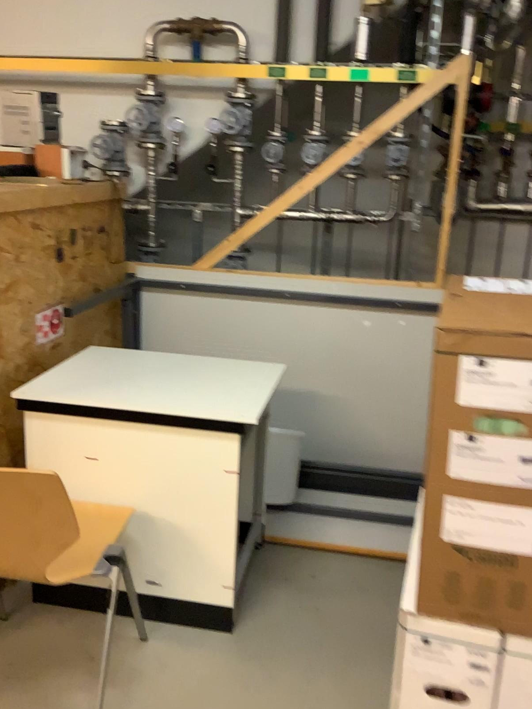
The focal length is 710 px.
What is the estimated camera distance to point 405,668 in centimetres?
155

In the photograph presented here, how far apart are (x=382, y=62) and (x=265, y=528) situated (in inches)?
119

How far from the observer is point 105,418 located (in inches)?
88.4

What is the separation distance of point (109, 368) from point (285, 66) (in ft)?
6.34

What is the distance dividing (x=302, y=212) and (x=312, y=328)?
885 millimetres

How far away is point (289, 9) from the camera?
354 centimetres

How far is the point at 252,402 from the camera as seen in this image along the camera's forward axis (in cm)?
229

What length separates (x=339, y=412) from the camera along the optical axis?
3.35 m

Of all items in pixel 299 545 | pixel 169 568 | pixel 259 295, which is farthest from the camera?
pixel 259 295

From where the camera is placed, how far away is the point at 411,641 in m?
1.54

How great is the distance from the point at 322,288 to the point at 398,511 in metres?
1.04

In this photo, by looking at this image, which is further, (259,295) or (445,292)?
(259,295)

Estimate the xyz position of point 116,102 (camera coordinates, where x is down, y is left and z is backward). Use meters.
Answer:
(-1.40, 0.83, -3.91)

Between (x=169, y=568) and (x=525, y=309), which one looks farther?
(x=169, y=568)

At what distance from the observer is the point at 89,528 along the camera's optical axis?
6.85 feet

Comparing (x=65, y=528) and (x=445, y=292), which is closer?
(x=445, y=292)

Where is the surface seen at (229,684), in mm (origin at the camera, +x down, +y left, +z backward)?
(981, 109, -2130)

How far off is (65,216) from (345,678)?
1.88 metres

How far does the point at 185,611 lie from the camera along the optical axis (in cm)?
232

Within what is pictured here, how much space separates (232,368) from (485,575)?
1417 millimetres

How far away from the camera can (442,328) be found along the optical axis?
4.63 feet

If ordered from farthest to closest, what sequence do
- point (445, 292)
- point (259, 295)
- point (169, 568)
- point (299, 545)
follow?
point (259, 295) → point (299, 545) → point (169, 568) → point (445, 292)

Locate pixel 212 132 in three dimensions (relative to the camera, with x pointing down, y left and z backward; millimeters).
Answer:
(-1157, 279, -3663)
